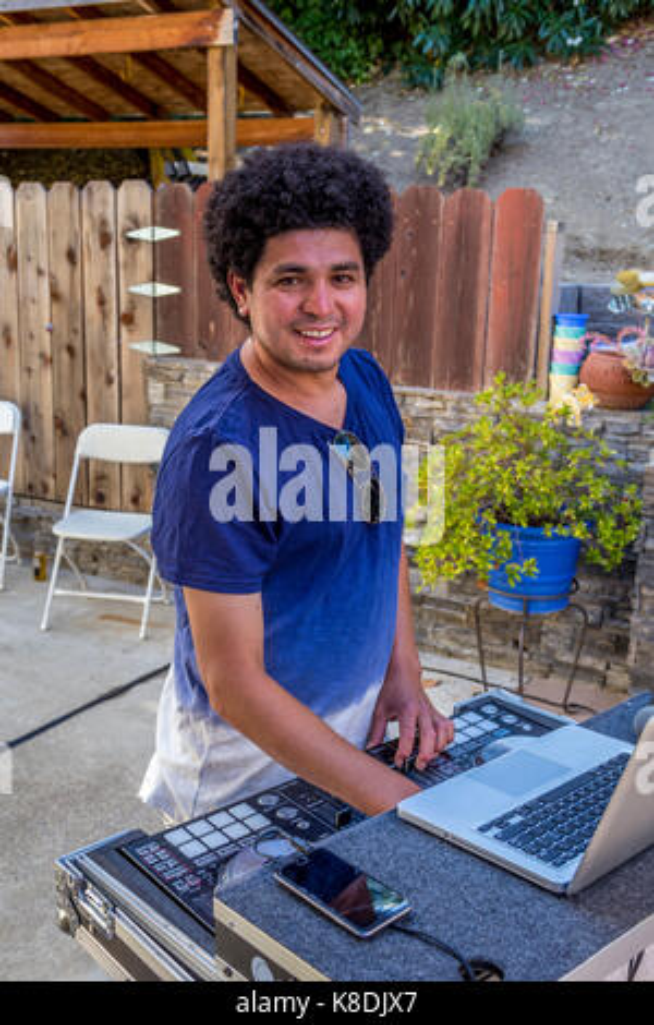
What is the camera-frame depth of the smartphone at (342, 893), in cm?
97.3
